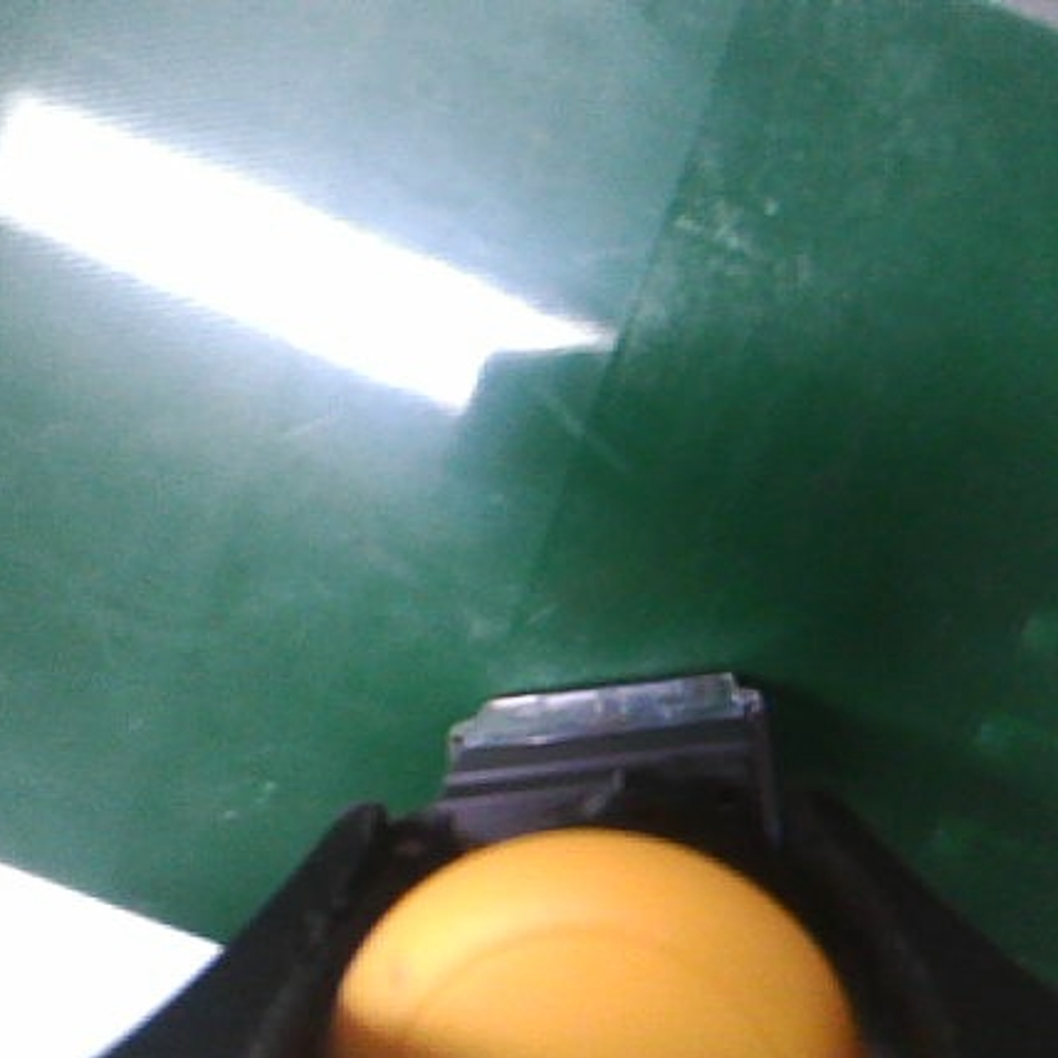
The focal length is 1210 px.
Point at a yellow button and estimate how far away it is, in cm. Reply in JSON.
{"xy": [582, 1007], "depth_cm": 8.0}
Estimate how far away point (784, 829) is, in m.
0.107
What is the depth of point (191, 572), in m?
0.160
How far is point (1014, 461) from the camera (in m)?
0.153
